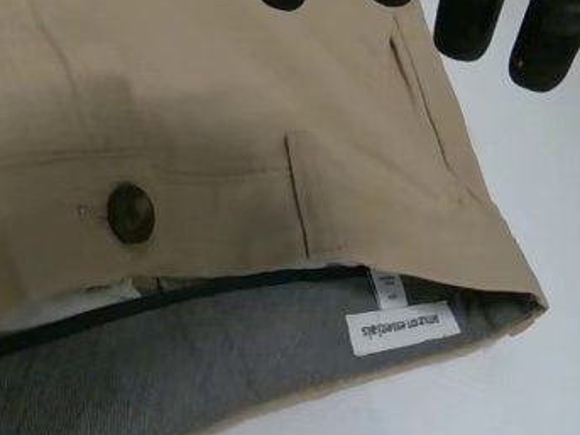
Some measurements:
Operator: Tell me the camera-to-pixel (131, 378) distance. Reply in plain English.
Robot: The depth is 193 millimetres.
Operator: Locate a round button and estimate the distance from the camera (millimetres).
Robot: (131, 212), 213 millimetres
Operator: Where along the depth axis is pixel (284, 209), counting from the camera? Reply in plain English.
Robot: The depth is 261 millimetres.
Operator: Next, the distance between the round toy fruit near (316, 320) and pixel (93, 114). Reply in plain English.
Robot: I can't tell, because I don't see any round toy fruit.
